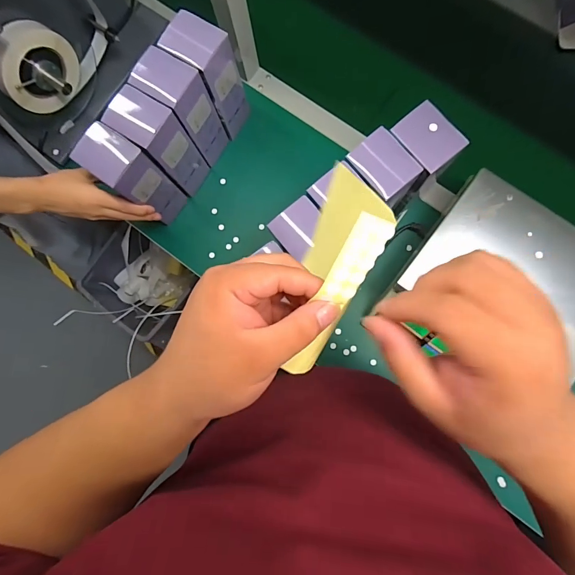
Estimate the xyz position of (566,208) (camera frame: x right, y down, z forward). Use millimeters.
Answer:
(476, -135, 615)

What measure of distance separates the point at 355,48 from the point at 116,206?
1.895 ft

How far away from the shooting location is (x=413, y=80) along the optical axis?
2.381 feet

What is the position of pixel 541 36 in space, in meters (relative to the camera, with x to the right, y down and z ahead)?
(0.462, -0.457, 0.654)

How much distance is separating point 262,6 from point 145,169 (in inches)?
18.31

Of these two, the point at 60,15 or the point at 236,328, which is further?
the point at 60,15

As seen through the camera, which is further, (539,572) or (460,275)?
(539,572)

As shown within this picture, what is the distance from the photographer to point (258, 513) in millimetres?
239

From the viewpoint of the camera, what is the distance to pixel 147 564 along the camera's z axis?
0.20 metres

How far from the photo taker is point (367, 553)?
22.3 cm

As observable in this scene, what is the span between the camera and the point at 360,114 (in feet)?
2.58

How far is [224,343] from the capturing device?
0.21m

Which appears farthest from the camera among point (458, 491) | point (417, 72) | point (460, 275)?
point (417, 72)

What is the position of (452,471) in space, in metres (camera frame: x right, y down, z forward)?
(0.131, 0.146, 0.289)

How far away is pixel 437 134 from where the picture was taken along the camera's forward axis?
0.46 m

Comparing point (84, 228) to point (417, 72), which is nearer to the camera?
point (417, 72)

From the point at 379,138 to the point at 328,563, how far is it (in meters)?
0.46

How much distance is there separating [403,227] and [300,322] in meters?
0.47

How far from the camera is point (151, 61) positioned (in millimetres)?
509

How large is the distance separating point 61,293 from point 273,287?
1.96 meters

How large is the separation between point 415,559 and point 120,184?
508 mm

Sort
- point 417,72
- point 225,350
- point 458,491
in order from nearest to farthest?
1. point 225,350
2. point 458,491
3. point 417,72

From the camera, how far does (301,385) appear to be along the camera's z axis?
0.34 metres
